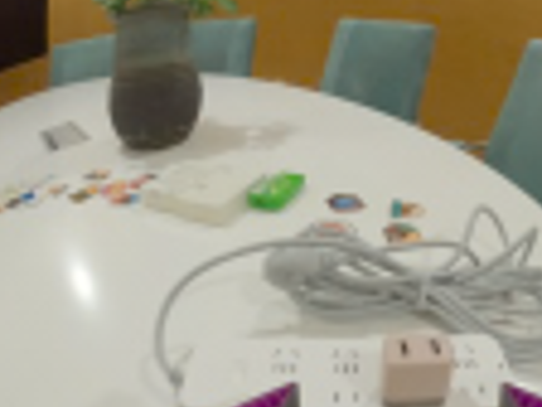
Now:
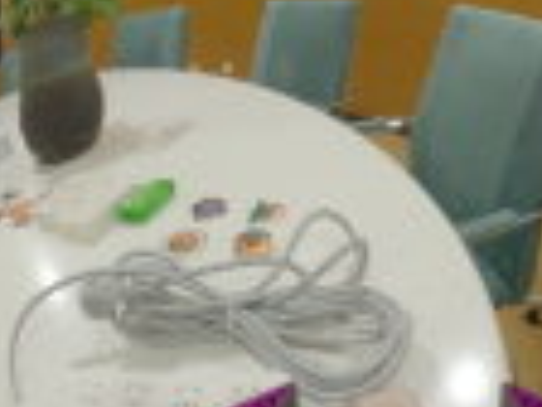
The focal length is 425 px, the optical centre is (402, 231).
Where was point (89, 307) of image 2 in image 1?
[274, 277]
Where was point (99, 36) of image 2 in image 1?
hidden
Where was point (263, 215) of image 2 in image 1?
[403, 212]
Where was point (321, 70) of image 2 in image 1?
[395, 91]
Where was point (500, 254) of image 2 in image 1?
out of view
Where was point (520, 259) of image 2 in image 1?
out of view
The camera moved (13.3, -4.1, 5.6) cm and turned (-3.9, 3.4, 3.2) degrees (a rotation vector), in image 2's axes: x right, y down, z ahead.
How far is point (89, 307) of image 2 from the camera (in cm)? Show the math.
Same point in image 1: (274, 277)
Lens distortion: too large to triangulate
Estimated depth ~ 26.2 cm
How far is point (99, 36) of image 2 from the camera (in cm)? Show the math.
Same point in image 1: hidden, so can't triangulate
Estimated depth ~ 260.7 cm
